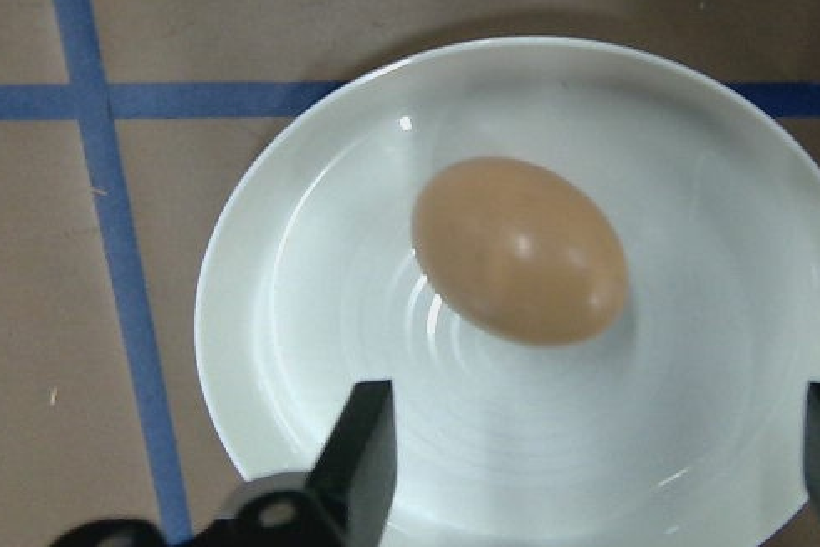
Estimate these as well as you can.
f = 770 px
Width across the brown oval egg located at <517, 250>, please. 65 mm
